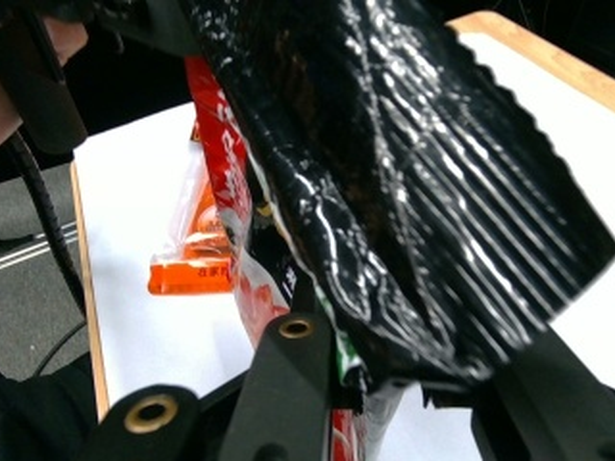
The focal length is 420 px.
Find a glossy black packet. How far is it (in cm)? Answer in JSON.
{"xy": [452, 242], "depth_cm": 5.9}
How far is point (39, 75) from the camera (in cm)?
17.7
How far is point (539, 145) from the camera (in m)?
0.060
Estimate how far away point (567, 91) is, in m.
0.441
